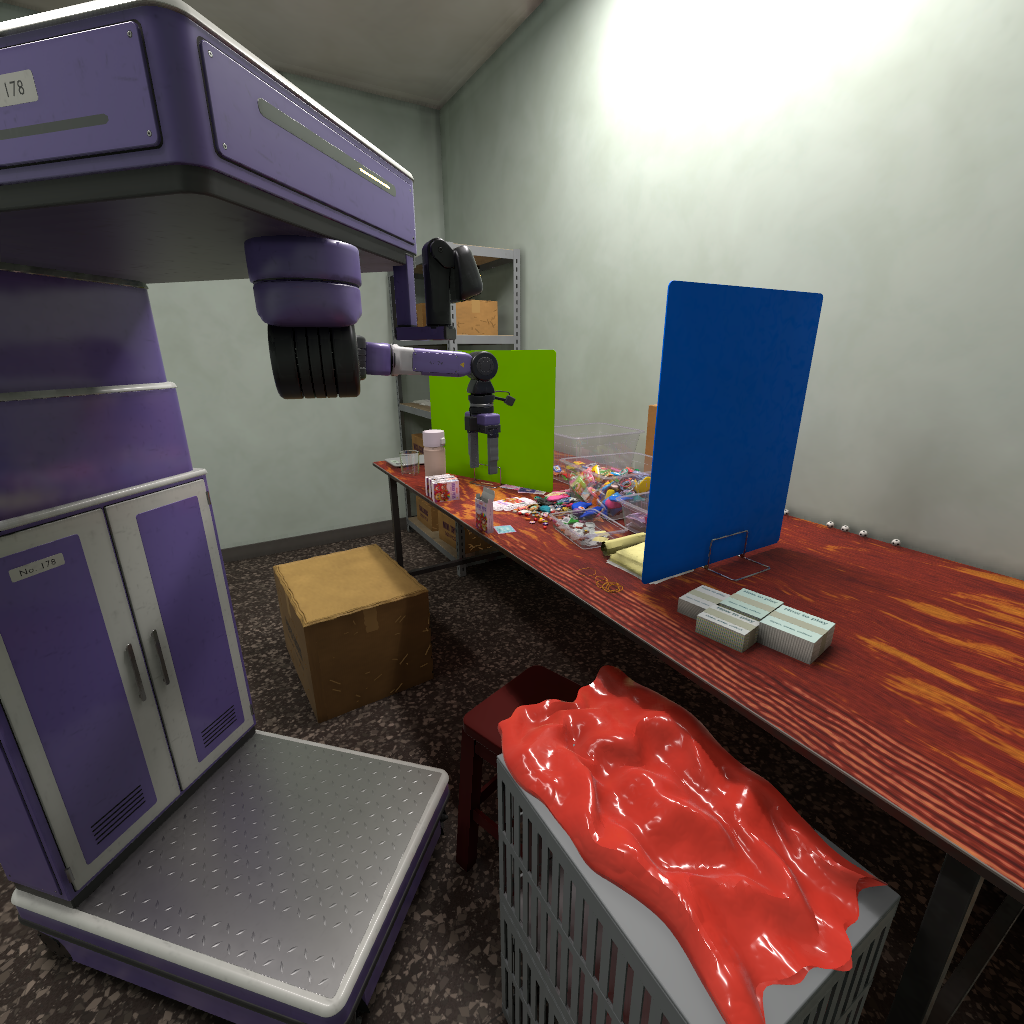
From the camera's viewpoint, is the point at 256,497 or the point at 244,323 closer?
the point at 244,323

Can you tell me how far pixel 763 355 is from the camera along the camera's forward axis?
1.020m

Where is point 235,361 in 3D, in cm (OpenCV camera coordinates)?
(-155.6, -84.7, 277.0)

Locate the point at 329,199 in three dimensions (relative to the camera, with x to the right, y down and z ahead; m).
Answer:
(-0.233, -0.398, 0.627)

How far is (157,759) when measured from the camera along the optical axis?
109.6cm

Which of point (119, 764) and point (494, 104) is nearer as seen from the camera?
point (119, 764)

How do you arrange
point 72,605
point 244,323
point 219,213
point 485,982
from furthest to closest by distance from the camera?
point 244,323, point 485,982, point 72,605, point 219,213

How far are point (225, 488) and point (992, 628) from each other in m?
3.282

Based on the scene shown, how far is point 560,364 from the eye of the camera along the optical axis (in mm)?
2342

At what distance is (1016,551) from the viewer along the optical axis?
1.065 m

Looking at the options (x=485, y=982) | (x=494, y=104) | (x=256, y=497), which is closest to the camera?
(x=485, y=982)

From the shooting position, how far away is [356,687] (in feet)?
5.728

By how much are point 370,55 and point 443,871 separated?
338.4cm

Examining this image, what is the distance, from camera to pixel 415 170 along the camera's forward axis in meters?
2.979

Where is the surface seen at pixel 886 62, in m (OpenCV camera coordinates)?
(0.852, -1.023, 1.120)

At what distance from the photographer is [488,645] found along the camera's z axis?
2144 mm

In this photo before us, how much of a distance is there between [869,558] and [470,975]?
127.2cm

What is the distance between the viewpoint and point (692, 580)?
107.2 cm

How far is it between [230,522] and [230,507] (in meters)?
0.094

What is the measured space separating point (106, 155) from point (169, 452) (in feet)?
2.468

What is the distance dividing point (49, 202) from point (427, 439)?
122.0 cm

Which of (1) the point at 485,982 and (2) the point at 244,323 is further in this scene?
(2) the point at 244,323

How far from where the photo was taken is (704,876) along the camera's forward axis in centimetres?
56.3
